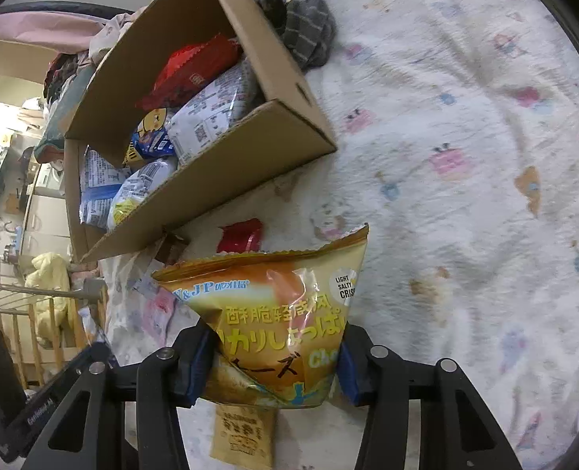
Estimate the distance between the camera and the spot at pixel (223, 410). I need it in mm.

142

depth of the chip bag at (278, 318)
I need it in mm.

82

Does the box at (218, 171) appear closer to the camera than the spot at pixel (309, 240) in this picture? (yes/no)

Yes.

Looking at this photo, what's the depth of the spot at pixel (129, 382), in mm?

56

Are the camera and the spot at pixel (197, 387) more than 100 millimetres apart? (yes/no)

No.

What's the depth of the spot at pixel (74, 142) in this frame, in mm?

214

